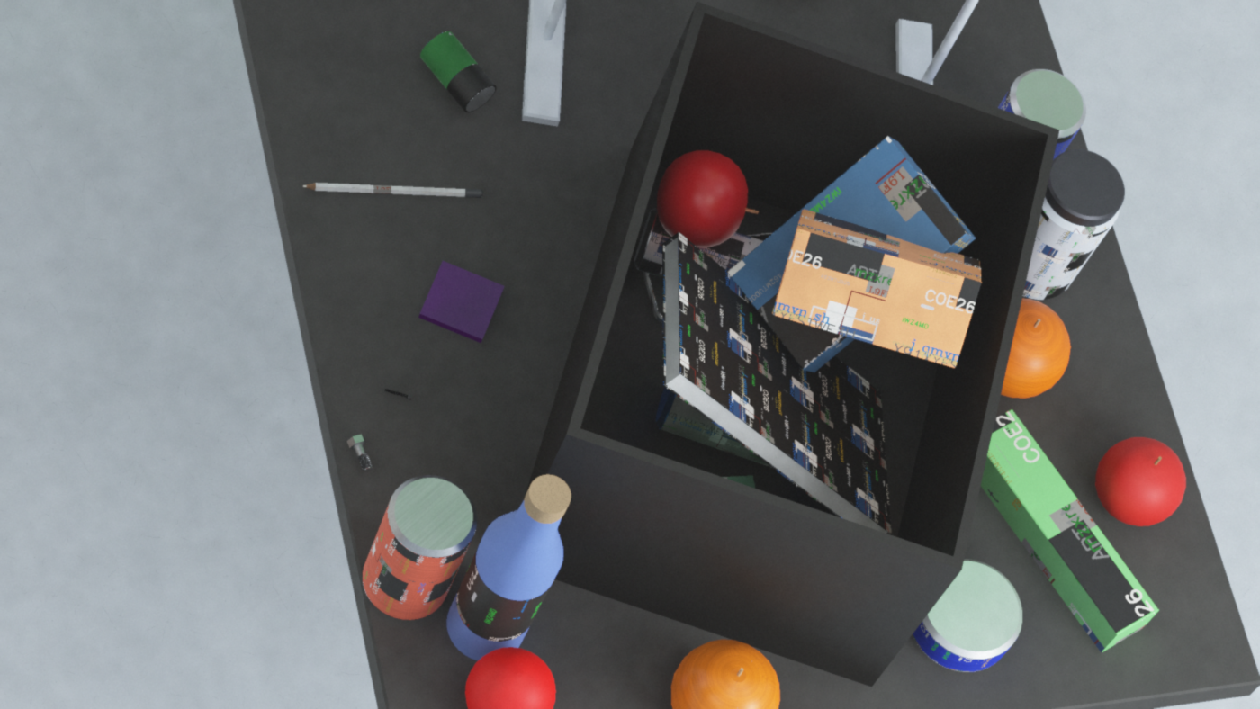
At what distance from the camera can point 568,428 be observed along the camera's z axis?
93.35 inches

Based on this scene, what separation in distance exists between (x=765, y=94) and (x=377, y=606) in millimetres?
512

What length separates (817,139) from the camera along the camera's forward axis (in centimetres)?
267.2

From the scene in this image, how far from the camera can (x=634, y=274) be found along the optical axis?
2702mm

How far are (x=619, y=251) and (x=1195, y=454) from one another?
1272mm

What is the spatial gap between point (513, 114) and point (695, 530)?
0.473 meters

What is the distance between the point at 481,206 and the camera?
8.866 ft

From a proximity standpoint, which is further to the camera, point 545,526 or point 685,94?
point 685,94

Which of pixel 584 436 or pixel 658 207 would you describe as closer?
pixel 584 436

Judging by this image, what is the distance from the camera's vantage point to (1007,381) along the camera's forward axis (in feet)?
8.813

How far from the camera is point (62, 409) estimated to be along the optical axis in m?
3.286

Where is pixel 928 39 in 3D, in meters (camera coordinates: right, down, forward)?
(0.257, -0.271, 2.873)

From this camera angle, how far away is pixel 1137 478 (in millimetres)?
2653

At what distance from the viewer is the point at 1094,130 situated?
12.287ft

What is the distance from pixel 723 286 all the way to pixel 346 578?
0.844m

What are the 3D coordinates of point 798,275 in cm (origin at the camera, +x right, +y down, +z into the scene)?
(12.4, -5.8, 245.4)

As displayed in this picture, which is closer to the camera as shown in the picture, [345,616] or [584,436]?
[584,436]
